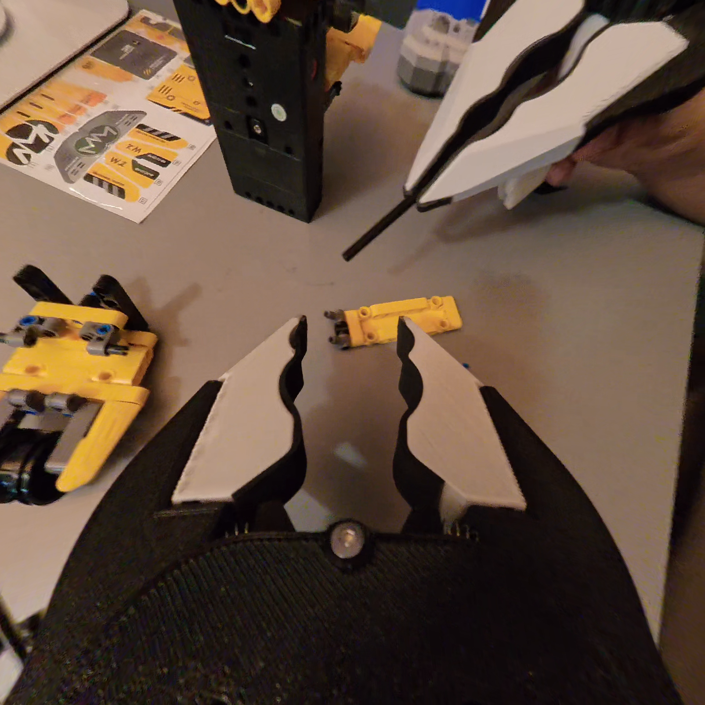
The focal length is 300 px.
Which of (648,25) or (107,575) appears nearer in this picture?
(107,575)

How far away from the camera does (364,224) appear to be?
0.21m

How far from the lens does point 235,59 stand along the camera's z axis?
0.13 m

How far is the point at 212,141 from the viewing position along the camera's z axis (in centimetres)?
22.0

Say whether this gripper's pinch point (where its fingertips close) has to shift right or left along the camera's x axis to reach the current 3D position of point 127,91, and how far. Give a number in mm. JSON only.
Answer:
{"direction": "left", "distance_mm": 170}

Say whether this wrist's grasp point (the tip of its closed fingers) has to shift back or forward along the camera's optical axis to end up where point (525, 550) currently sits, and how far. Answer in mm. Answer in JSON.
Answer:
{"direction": "back", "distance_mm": 98}

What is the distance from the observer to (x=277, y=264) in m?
0.19

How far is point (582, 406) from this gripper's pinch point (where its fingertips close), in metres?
0.16

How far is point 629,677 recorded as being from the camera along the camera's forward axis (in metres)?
0.04

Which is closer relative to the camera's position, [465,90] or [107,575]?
[107,575]

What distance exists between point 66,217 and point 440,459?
25.5cm

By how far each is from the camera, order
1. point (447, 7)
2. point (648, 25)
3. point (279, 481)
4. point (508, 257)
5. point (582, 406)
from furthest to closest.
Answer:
point (447, 7), point (508, 257), point (582, 406), point (648, 25), point (279, 481)

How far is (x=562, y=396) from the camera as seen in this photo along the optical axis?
19.0 cm

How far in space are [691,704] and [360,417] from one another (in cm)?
21.0

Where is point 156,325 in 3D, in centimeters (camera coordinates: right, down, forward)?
(-11.3, -1.5, 17.1)

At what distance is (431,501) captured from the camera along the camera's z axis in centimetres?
6.8

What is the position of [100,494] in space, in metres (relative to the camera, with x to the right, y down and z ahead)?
(-0.121, 0.068, 0.142)

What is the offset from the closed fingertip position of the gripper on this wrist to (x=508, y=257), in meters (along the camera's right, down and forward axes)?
(0.116, -0.057, 0.068)

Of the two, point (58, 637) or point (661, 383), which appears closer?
point (58, 637)

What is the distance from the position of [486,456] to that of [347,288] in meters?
0.15

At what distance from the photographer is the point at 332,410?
0.553 ft

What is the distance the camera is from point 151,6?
10.21 inches

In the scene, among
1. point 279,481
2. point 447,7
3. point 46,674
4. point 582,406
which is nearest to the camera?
point 46,674

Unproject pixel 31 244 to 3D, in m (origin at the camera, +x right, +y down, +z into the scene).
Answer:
(-0.192, -0.064, 0.176)

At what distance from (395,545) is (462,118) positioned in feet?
0.51

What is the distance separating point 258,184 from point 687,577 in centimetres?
33.7

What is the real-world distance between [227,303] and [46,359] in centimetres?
8.8
